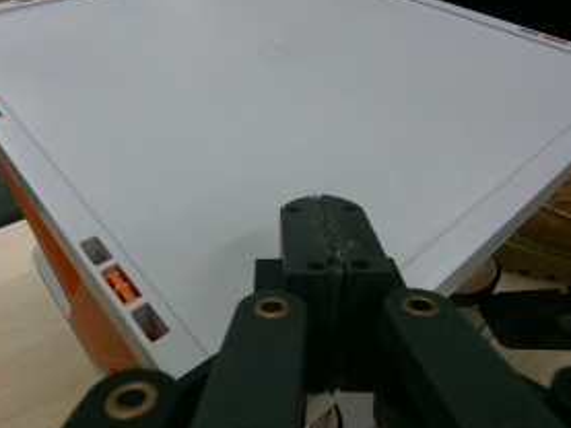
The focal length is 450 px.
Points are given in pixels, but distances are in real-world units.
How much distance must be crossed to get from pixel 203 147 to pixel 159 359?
0.083 m

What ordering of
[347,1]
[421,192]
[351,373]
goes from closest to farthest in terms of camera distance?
[351,373], [421,192], [347,1]

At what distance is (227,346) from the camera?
0.202 feet

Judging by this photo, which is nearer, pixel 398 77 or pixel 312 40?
pixel 398 77

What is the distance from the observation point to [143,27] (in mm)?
215

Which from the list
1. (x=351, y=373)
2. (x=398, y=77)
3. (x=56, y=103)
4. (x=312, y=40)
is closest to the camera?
(x=351, y=373)

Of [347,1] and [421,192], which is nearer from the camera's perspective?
[421,192]

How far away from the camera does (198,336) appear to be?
0.267 feet

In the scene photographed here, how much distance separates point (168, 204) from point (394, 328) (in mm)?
78

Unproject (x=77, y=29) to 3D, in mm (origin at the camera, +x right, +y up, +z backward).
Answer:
(-100, 89, -211)

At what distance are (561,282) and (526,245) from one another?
43 millimetres

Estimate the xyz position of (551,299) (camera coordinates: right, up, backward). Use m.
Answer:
(0.127, -0.041, -0.215)

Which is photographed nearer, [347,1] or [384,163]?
[384,163]

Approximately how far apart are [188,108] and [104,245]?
0.232 ft

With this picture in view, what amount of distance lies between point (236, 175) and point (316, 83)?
6.8 centimetres

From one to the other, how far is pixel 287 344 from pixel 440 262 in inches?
1.75

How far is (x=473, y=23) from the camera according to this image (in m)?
0.233

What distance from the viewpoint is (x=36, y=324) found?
0.287 meters

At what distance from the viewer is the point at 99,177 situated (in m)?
0.131

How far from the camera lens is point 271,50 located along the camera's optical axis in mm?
201

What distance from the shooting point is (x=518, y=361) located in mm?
286

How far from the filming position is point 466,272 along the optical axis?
97 mm

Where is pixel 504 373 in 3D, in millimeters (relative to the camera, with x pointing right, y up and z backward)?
(27, -20, -57)
